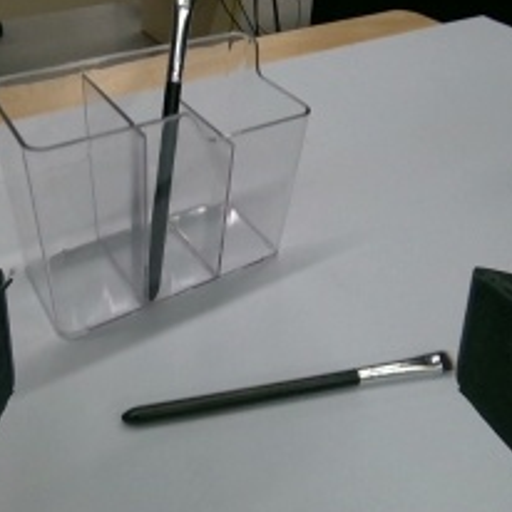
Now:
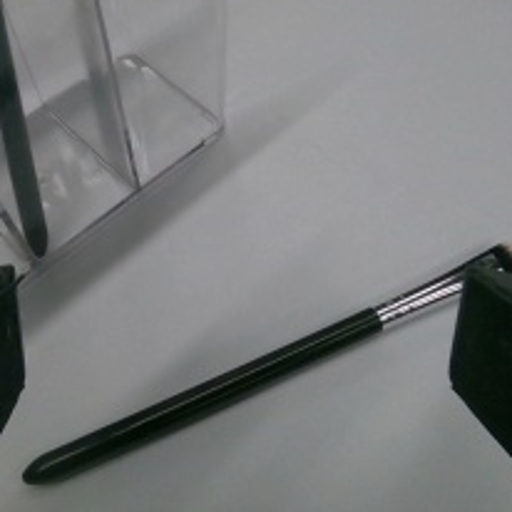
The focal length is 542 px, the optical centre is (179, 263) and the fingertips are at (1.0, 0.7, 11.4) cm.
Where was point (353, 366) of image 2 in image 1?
[336, 401]
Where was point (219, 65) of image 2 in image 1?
[281, 216]
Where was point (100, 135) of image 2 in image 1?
[203, 240]
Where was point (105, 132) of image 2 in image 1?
[207, 239]
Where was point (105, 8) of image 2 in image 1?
[235, 163]
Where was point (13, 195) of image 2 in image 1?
[151, 255]
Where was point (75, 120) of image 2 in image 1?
[188, 228]
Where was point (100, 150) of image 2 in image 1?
[199, 249]
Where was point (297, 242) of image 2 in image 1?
[312, 325]
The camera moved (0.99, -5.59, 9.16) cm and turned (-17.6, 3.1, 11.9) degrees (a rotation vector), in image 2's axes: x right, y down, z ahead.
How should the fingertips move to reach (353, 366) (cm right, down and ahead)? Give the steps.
Match in image 1: (336, 401)
Lens distortion: small
Without the rotation = (336, 401) rotated by (17.6, -3.1, -11.9) degrees = (309, 201)
Parallax in y = 201 - 366 = -165 px
Pixels from centre = 201 - 263 = -62 px
Depth = (focal length * move down - pixels from centre * move ahead) / parallax = (542 * (-5.59) - (-62) * 9.16) / (-165) = (-3029.78 - (-567.92)) / (-165) = -2461.86 / (-165) = 14.9 cm
Right of the camera = (x - centre x) * depth / focal length = (353 - 179) * 14.9 / 542 = 4.8 cm
Down from the camera = (y - centre y) * depth / focal length = (366 - 263) * 14.9 / 542 = 2.8 cm
Offset = (right, down, depth) - fingertips = (4.8, 2.8, 14.9) - (1.0, 0.7, 11.4) = (3.8, 2.1, 3.5) cm
Between the fingers? no
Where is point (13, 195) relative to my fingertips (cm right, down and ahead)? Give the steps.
Match in image 1: (151, 255)
Lens distortion: small
Without the rotation = (151, 255) rotated by (17.6, -3.1, -11.9) degrees = (100, 93)
Parallax in y = 93 - 195 = -102 px
Pixels from centre = 93 - 263 = -170 px
Depth = (focal length * move down - pixels from centre * move ahead) / parallax = (542 * (-5.59) - (-170) * 9.16) / (-102) = (-3029.78 - (-1557.2)) / (-102) = -1472.58 / (-102) = 14.4 cm
Right of the camera = (x - centre x) * depth / focal length = (13 - 179) * 14.4 / 542 = -4.4 cm
Down from the camera = (y - centre y) * depth / focal length = (195 - 263) * 14.4 / 542 = -1.8 cm
Offset = (right, down, depth) - fingertips = (-4.4, -1.8, 14.4) - (1.0, 0.7, 11.4) = (-5.4, -2.5, 3.0) cm
Between the fingers? no
